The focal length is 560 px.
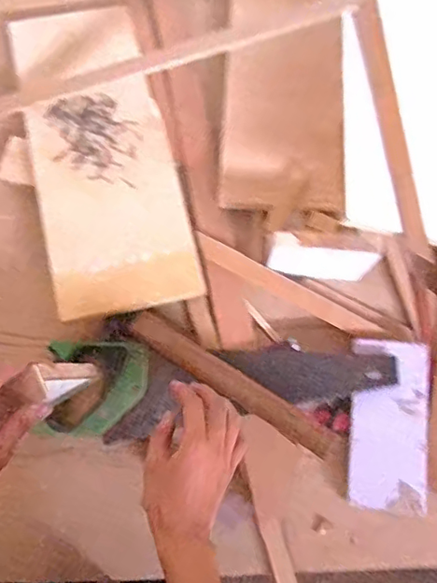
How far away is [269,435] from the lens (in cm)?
67.3

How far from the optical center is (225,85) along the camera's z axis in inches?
29.53

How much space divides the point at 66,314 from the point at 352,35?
17.86 inches

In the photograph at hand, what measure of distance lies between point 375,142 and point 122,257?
1.068ft

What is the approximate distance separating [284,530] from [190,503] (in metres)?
0.20

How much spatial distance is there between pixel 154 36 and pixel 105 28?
69 millimetres

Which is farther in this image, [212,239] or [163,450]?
[212,239]

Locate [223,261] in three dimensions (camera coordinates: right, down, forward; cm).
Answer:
(0.7, -3.8, 70.7)

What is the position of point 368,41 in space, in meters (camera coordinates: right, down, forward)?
(0.166, -0.277, 0.620)

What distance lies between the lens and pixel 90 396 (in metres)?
0.67

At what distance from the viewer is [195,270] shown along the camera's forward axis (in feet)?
2.30

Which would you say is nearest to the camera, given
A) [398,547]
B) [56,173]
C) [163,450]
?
[163,450]

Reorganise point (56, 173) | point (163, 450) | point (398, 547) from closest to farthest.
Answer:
point (163, 450), point (398, 547), point (56, 173)

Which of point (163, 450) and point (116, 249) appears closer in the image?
point (163, 450)

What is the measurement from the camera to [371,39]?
2.030 ft

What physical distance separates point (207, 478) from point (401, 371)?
281mm

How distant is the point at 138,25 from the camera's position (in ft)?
2.57

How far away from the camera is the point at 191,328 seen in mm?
692

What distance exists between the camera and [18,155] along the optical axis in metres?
0.73

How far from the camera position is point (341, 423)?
2.192 feet

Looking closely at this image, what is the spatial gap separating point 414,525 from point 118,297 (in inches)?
17.39

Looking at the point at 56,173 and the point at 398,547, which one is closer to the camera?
the point at 398,547

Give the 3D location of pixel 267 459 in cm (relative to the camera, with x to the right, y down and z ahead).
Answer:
(5.9, 20.2, 67.0)
